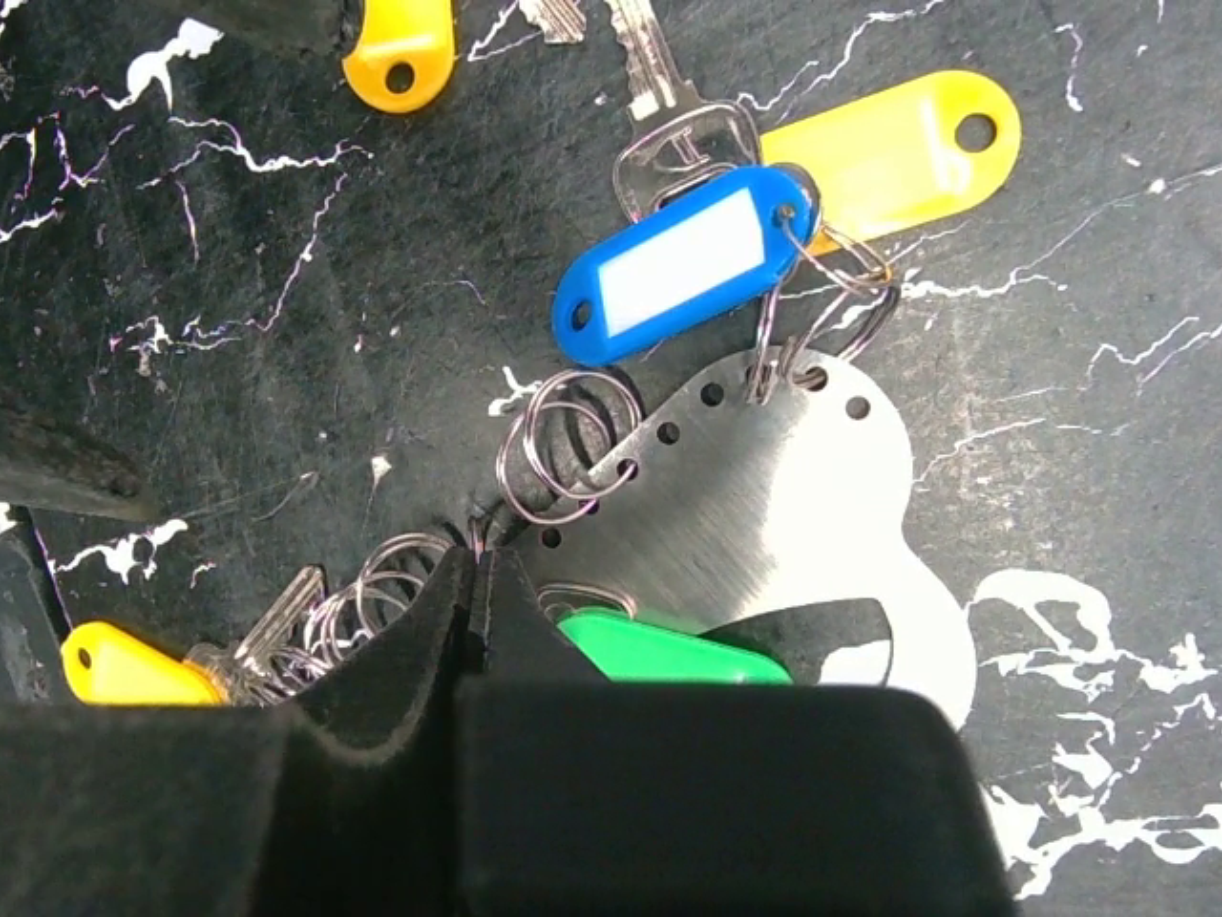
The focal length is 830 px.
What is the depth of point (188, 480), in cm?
18.7
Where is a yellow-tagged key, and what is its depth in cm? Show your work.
Pixel: (909, 151)
Edges: (877, 94), (920, 225)
Size in pixels = √((920 − 877)² + (225 − 94)²) = 138 px
True size ≈ 2.2 cm
Distance = focal length × true size ÷ size in pixels = 830 × 2.2 ÷ 138 = 13.2 cm
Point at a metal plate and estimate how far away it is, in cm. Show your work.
Pixel: (747, 530)
Edges: (746, 618), (830, 358)
Size in pixels = √((830 − 746)² + (618 − 358)²) = 273 px
True size ≈ 4.9 cm
Distance = focal length × true size ÷ size in pixels = 830 × 4.9 ÷ 273 = 14.9 cm
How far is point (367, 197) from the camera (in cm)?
16.4
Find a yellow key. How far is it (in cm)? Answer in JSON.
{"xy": [117, 669], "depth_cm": 19.8}
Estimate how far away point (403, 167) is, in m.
0.161
